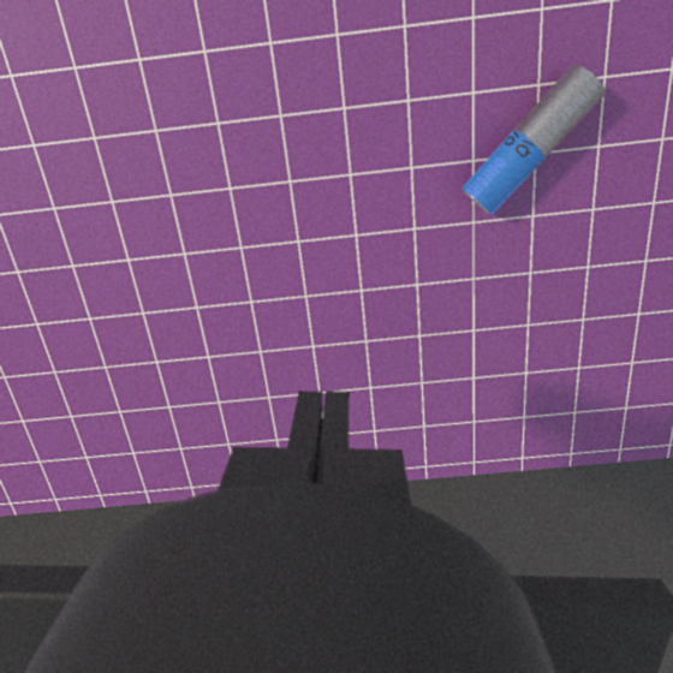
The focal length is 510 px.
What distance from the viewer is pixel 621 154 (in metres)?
0.179

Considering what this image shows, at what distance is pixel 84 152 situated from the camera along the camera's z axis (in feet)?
0.586

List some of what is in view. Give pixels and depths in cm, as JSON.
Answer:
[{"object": "battery", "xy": [535, 138], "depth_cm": 16.4}]

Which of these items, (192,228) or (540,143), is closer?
(540,143)

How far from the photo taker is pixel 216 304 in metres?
0.201

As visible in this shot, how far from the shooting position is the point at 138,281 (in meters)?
0.198

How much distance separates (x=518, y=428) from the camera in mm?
224

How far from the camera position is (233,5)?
161 millimetres

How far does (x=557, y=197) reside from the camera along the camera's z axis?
0.607 feet

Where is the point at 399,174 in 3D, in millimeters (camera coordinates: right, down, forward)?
(23, -58, 182)

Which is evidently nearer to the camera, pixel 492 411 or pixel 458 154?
pixel 458 154

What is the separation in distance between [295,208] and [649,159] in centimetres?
12.7

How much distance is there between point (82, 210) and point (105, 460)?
11.2 cm

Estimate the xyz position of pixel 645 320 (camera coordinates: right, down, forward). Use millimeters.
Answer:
(124, -7, 204)

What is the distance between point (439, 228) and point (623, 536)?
0.598ft

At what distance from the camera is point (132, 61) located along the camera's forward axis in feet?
0.550

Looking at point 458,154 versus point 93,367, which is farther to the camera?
point 93,367

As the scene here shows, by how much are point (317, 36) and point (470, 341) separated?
12.4 centimetres
